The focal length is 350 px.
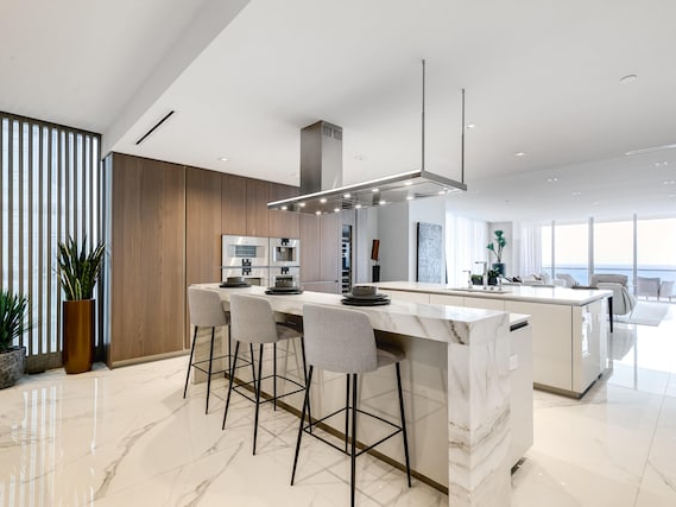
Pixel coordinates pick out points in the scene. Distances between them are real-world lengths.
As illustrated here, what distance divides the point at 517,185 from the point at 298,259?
4142mm

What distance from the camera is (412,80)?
2.38m

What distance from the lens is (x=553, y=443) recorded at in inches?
89.8

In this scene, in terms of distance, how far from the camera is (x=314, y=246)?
5.81 m

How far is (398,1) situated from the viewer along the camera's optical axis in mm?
1659

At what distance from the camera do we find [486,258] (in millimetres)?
13371

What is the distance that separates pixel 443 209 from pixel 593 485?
6579mm

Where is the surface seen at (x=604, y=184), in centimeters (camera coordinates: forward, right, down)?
(620, 474, -123)

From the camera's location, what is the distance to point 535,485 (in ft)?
6.15

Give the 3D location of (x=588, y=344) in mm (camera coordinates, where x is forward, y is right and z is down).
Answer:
(3070, 2210, 806)

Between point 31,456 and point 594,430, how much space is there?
3.68m

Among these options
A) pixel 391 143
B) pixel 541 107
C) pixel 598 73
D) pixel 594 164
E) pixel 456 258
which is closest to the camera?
pixel 598 73

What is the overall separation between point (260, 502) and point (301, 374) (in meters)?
0.99

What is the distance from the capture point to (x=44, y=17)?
7.34 feet

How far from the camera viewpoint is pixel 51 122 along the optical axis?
3.87 m

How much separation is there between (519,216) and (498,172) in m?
7.27

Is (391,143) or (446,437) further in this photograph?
(391,143)

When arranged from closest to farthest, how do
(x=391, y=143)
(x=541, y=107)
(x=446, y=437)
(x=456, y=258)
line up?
(x=446, y=437), (x=541, y=107), (x=391, y=143), (x=456, y=258)

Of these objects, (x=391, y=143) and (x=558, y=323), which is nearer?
(x=558, y=323)

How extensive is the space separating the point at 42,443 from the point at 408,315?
2561mm

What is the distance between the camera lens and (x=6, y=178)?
367cm

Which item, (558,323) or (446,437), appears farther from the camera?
(558,323)

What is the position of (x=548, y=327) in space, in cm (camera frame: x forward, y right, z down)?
(305, 184, 64)
